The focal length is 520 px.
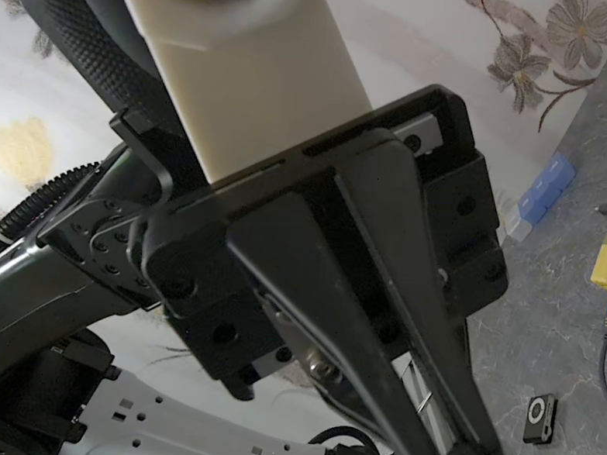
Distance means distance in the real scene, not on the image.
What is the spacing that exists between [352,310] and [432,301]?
0.017 meters

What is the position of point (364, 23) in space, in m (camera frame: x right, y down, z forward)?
(0.087, -0.252, 0.710)

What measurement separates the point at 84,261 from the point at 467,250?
0.701ft

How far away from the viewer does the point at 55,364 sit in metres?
0.439

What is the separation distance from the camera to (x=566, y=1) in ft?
2.234

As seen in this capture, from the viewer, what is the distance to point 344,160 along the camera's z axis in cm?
13.6

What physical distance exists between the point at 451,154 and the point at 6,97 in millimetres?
715

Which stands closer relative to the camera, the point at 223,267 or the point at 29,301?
the point at 223,267

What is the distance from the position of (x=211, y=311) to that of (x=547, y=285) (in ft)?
1.553

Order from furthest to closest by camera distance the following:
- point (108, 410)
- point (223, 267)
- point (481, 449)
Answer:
point (108, 410) > point (223, 267) > point (481, 449)

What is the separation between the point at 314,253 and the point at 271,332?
0.052 metres

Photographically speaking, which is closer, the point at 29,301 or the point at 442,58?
the point at 29,301

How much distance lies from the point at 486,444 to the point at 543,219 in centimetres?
58.4

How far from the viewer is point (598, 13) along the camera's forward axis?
0.679 m

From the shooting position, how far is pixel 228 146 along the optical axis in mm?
145

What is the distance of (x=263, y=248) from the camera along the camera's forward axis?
0.427 feet

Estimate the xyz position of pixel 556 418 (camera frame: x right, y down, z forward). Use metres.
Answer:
(0.224, 0.160, 0.423)

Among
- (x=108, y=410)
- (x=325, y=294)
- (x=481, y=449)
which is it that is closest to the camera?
(x=481, y=449)

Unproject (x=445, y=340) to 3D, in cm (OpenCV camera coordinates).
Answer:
(2.9, 2.1, 10.1)

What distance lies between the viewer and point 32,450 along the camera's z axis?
1.378ft

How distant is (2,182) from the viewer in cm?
78.0

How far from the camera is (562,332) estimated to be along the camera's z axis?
1.541 feet

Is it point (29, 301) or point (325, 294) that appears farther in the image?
point (29, 301)
